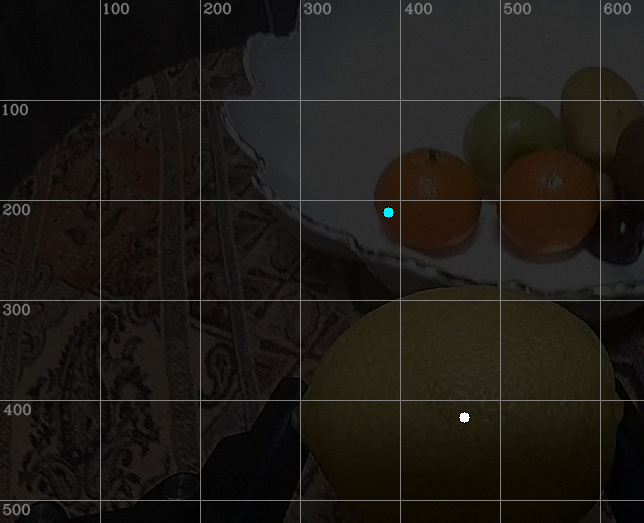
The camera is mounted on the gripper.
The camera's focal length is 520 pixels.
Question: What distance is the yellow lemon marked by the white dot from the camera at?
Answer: 79 mm

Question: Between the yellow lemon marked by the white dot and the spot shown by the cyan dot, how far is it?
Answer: 146 mm

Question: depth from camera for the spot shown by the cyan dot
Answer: 217 mm

